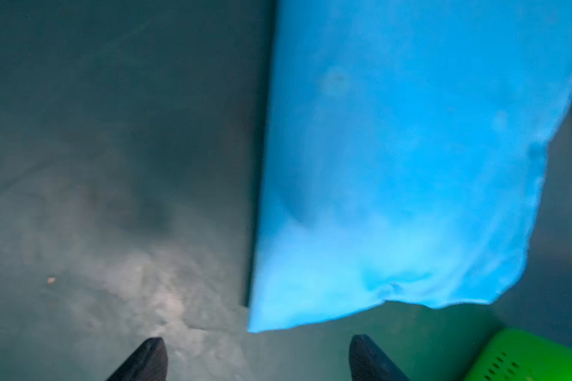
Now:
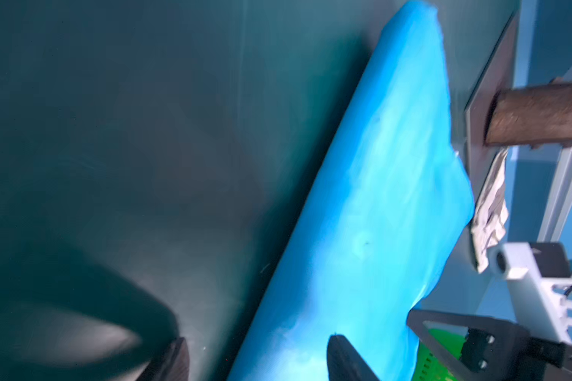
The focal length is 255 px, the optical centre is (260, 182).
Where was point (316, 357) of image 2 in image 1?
[301, 250]
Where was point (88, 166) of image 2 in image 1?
[122, 53]
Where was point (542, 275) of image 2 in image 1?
out of view
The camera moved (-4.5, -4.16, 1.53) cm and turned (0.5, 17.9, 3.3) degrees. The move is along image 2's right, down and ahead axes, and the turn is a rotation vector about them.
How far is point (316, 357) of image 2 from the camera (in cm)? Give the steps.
Match in image 1: (301, 250)
Lens distortion: small, but non-square pixels can throw off triangulation
Depth by eye ~ 11.9 cm
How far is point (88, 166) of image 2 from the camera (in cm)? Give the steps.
Match in image 1: (122, 53)
Lens distortion: small, but non-square pixels can throw off triangulation
Depth by eye ~ 6.9 cm
